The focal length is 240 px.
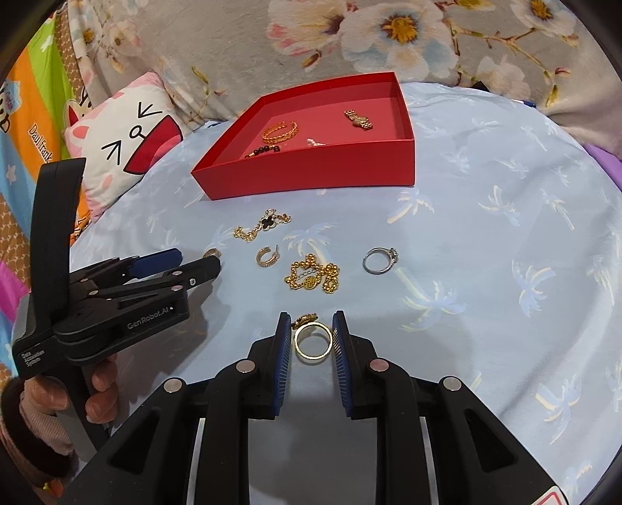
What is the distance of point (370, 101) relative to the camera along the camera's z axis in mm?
326

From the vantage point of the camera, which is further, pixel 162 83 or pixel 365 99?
pixel 162 83

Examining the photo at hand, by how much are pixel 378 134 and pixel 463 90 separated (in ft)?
0.859

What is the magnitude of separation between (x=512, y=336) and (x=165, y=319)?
0.661ft

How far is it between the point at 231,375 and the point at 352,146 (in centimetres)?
18.3

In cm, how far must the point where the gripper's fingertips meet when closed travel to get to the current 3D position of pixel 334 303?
2.6

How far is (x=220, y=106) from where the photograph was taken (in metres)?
0.519

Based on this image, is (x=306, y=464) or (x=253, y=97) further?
(x=253, y=97)

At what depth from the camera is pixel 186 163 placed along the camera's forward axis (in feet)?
1.401

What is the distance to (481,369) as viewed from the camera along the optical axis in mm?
97

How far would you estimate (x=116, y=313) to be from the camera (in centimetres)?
8.7

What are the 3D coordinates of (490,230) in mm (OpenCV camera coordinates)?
(140, -24, 151)

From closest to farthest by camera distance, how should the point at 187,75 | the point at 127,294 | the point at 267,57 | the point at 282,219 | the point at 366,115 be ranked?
the point at 127,294 < the point at 282,219 < the point at 366,115 < the point at 267,57 < the point at 187,75

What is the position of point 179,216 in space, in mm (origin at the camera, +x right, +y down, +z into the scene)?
(-176, -60, 282)

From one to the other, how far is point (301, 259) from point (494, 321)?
0.468 feet

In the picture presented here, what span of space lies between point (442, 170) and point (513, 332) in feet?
0.575

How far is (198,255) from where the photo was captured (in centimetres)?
21.6

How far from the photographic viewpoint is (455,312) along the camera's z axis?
4.86 inches

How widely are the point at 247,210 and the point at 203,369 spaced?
16.4cm

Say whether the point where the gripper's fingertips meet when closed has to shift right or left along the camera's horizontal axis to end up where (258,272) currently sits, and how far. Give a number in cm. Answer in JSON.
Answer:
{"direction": "left", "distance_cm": 4.3}

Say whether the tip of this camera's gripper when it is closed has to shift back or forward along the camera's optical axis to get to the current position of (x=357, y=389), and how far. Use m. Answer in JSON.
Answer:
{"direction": "back", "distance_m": 0.059}

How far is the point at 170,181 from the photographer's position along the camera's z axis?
388 millimetres

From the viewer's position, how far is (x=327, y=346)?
13.3cm

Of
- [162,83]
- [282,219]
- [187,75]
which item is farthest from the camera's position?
[162,83]

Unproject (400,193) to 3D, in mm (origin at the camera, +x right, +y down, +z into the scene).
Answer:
(79, -61, 202)

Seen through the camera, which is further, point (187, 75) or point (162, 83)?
point (162, 83)

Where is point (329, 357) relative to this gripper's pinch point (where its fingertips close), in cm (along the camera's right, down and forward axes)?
(0.9, 1.8, -0.1)
